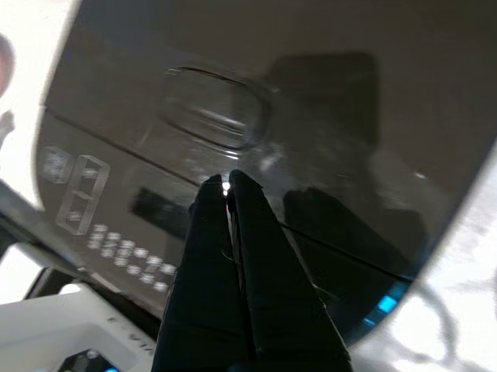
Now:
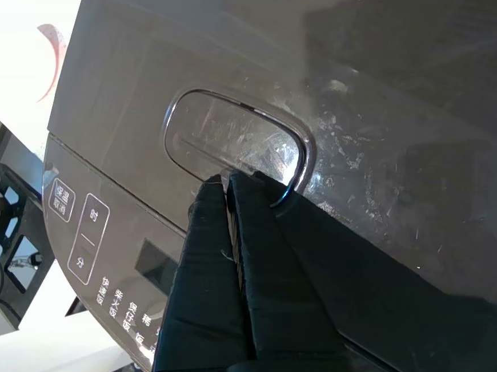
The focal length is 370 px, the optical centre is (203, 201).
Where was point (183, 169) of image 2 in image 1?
[173, 126]
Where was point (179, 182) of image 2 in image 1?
[170, 135]
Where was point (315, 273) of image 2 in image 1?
[275, 188]
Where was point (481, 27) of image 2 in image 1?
[366, 28]
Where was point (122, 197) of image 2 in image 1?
[118, 153]
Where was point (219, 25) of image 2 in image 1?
[200, 22]
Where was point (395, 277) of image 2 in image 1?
[327, 183]
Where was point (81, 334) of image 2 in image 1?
[46, 313]
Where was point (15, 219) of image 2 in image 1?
out of view
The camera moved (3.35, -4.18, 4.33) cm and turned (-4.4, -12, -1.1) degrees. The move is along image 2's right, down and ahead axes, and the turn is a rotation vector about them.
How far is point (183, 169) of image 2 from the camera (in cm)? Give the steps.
Match in image 1: (173, 126)
Lens distortion: small
Corrected for the turn = (173, 126) rotated by (4.4, 12, 1.1) degrees = (253, 95)
Disparity in y = 95 - 169 = -74 px
Pixels from centre = 95 - 201 = -106 px
Depth = (focal length * move down - pixels from centre * move ahead) / disparity = (370 * (-4.18) - (-106) * 4.33) / (-74) = (-1546.6 - (-458.98)) / (-74) = -1087.62 / (-74) = 14.7 cm
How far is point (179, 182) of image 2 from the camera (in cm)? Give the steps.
Match in image 1: (170, 135)
Lens distortion: small
Corrected for the turn = (170, 135) rotated by (4.4, 12, 1.1) degrees = (250, 105)
Disparity in y = 105 - 182 = -77 px
Pixels from centre = 105 - 201 = -96 px
Depth = (focal length * move down - pixels from centre * move ahead) / disparity = (370 * (-4.18) - (-96) * 4.33) / (-77) = (-1546.6 - (-415.68)) / (-77) = -1130.92 / (-77) = 14.7 cm
